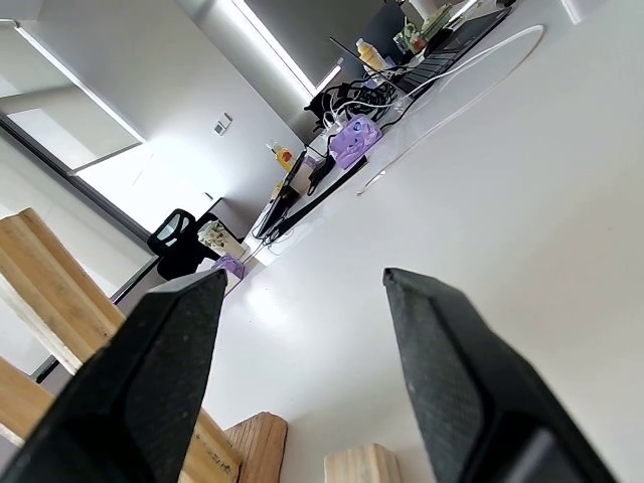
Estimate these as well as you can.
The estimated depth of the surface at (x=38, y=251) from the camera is 16.4cm.
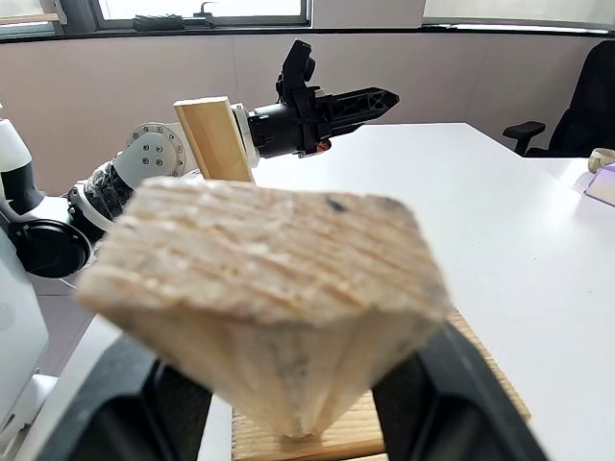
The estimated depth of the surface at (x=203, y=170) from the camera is 21.0cm.
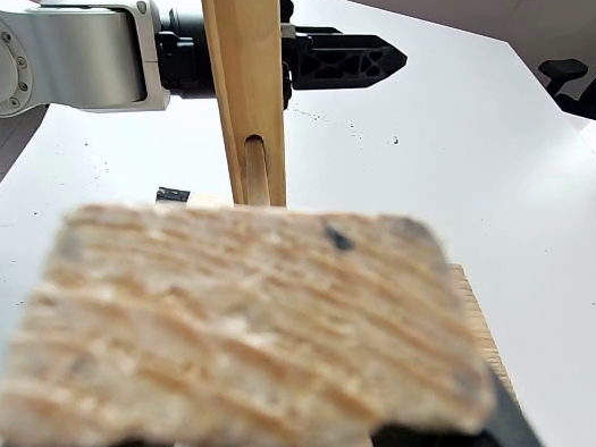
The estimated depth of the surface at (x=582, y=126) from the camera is 64.0cm.
